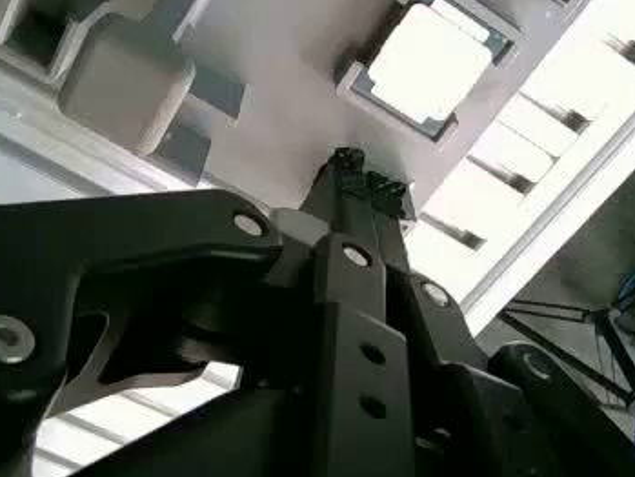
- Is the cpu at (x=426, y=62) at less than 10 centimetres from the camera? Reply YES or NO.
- NO
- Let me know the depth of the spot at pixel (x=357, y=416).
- Its depth is about 8 centimetres.
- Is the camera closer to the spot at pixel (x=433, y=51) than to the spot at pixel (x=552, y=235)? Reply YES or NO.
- YES
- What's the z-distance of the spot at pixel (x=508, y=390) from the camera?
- Close to 10 centimetres.
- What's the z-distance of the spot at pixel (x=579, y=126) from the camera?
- Estimated at 36 centimetres.
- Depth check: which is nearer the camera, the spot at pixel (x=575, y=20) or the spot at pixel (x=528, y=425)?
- Going with the spot at pixel (x=528, y=425).
